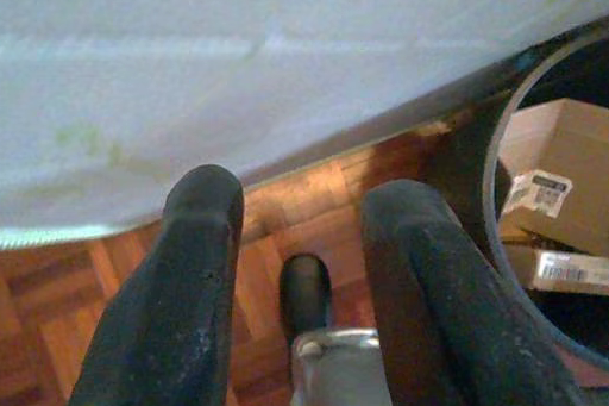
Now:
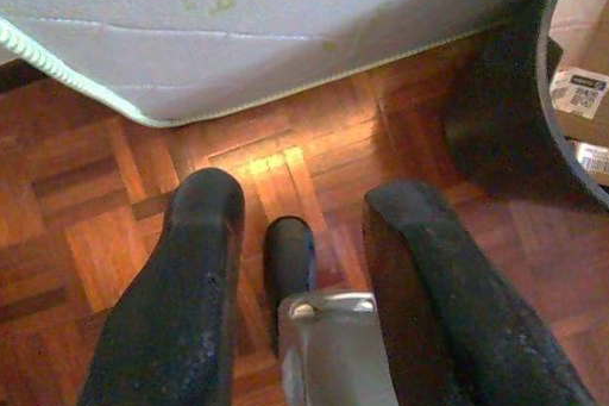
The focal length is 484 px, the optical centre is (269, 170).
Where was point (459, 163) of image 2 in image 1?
hidden
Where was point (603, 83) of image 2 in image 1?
[564, 185]
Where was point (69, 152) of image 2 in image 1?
[43, 249]
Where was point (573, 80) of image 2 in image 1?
[535, 180]
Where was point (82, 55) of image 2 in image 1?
[26, 226]
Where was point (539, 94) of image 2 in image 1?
[487, 233]
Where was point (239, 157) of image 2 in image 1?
hidden
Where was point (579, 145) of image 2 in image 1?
[540, 254]
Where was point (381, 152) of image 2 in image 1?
[353, 240]
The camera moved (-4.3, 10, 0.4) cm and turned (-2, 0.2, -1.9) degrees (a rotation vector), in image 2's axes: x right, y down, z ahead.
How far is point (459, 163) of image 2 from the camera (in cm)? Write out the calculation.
Same point in image 1: hidden, so can't triangulate
Estimated depth ≈ 64.3 cm
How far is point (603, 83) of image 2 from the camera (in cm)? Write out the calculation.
Same point in image 1: (564, 185)
Lens distortion: small
Without the rotation = (564, 185) rotated by (2, -0.2, 1.9) degrees = (561, 178)
Parallax in y = 178 - 83 = 95 px
Pixels from centre = 178 - 170 = 8 px
Depth = (focal length * move down - pixels from centre * move ahead) / parallax = (484 * 10 - 8 * 0.4) / 95 = (4840 - 3.2) / 95 = 4836.8 / 95 = 50.9 cm
